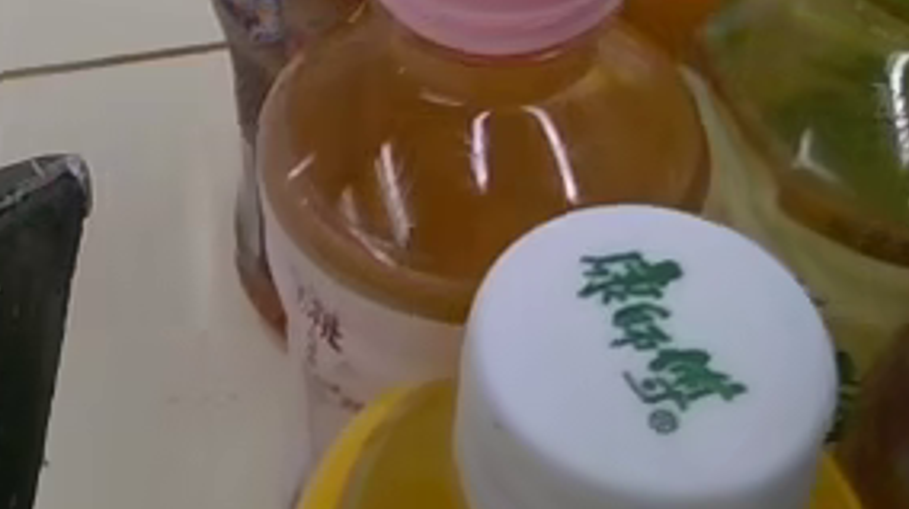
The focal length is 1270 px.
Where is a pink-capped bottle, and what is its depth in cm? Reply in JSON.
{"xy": [488, 104], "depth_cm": 16.0}
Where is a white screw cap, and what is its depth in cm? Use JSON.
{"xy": [651, 385], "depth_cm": 9.8}
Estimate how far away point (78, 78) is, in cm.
33.7
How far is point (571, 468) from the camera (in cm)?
9.3
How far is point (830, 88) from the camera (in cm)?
17.6
